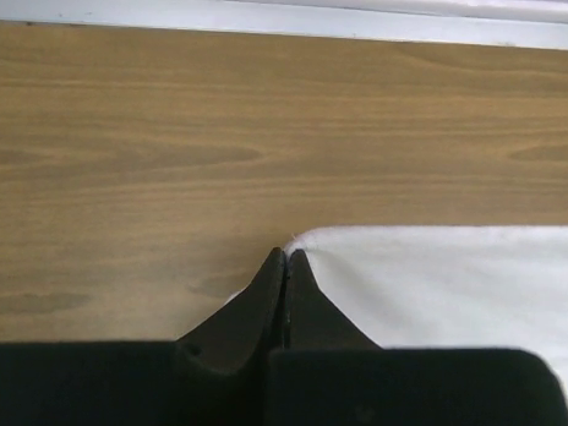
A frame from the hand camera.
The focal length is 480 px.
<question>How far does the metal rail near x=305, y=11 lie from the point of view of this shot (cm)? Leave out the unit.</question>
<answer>28.3</answer>
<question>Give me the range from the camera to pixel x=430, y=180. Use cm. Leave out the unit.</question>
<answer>27.2</answer>
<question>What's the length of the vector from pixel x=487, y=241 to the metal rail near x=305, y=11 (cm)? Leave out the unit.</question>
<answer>17.1</answer>
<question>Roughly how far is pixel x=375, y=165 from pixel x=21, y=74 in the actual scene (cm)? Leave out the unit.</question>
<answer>20.1</answer>
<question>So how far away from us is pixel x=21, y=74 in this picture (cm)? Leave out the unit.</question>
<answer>26.4</answer>
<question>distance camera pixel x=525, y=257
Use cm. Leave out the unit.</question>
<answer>26.4</answer>
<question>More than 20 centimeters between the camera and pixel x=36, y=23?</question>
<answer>yep</answer>
